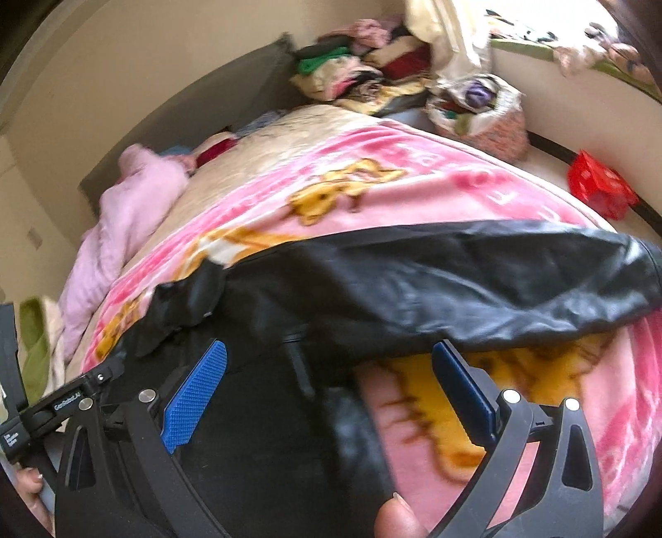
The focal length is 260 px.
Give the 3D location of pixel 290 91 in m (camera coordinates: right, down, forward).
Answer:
(-0.289, -1.343, 1.539)

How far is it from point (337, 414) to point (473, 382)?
127 mm

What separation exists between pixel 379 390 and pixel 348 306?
0.248 ft

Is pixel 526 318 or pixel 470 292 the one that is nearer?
pixel 526 318

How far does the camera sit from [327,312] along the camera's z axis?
0.227 meters

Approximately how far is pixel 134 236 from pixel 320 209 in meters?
0.854

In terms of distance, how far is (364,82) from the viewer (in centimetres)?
118.9

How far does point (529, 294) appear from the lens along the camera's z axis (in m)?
0.169

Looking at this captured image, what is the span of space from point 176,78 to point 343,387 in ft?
7.698

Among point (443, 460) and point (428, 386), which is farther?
point (428, 386)

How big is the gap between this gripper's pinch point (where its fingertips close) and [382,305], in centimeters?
8.4

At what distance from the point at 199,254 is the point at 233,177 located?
52.1 cm

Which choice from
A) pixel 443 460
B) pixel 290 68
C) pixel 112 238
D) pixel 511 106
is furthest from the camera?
pixel 290 68

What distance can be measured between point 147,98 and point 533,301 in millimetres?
2487

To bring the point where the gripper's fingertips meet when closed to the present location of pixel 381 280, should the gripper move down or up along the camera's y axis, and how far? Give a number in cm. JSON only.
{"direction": "up", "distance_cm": 2.8}

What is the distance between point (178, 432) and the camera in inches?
2.39

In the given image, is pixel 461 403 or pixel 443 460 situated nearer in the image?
pixel 461 403

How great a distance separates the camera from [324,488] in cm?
13.8

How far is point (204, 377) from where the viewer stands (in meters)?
0.088

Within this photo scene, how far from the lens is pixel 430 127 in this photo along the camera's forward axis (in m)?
1.242

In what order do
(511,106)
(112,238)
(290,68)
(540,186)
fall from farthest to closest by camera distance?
(290,68) > (511,106) > (112,238) > (540,186)

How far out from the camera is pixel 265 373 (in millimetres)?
233

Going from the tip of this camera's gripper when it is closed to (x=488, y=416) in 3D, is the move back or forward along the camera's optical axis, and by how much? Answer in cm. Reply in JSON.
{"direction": "back", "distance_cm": 7.1}

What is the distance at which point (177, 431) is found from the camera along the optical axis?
60 millimetres

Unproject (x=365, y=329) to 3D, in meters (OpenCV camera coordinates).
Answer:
(0.028, 0.044, 0.187)

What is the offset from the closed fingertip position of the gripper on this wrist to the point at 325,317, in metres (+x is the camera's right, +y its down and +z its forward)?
(-0.005, 0.005, 0.094)

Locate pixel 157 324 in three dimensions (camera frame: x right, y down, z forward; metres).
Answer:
(-0.279, 0.086, 0.339)
